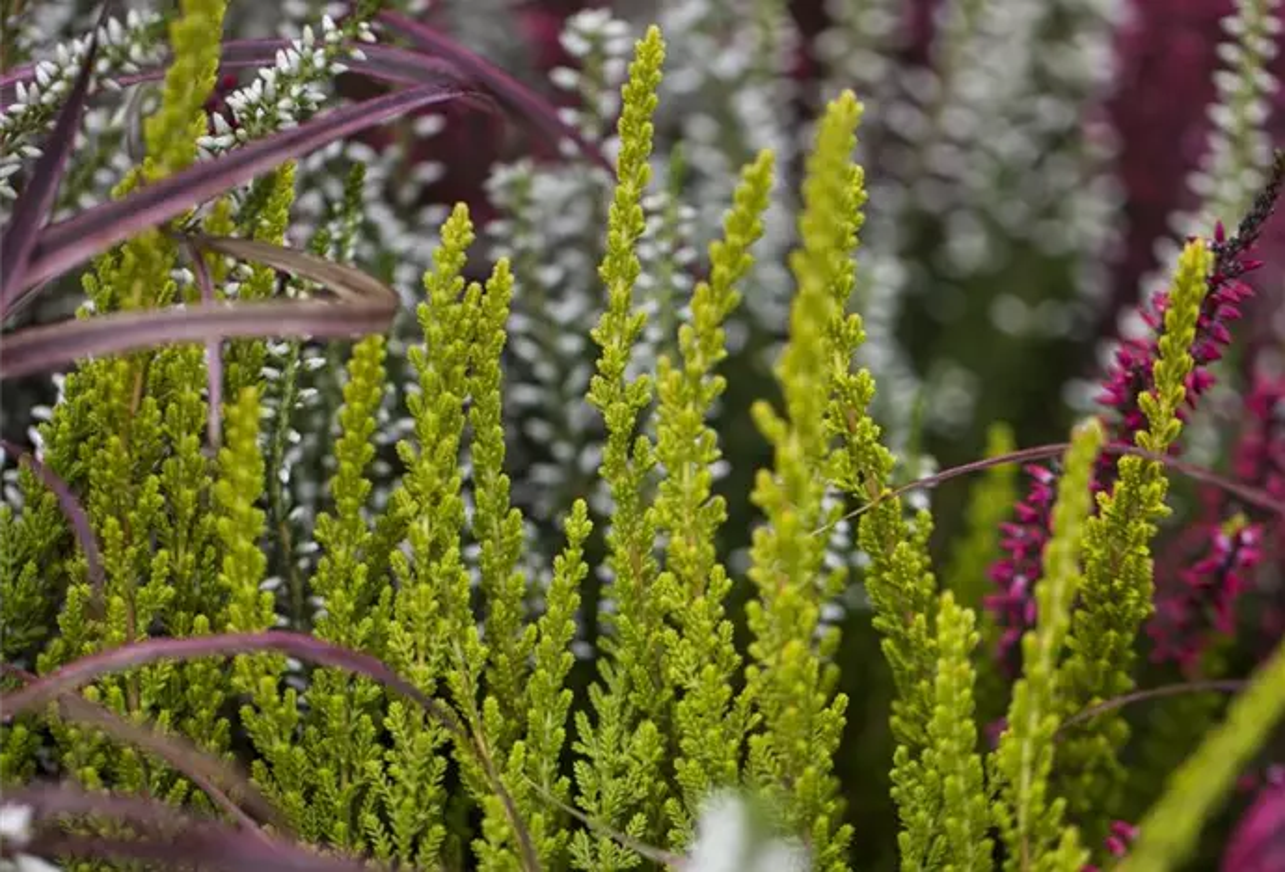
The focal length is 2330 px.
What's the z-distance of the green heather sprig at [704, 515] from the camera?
45.5 centimetres.
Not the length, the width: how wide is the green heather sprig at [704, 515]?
1.3 centimetres.
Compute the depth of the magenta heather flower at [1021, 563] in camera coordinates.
50.2 centimetres.
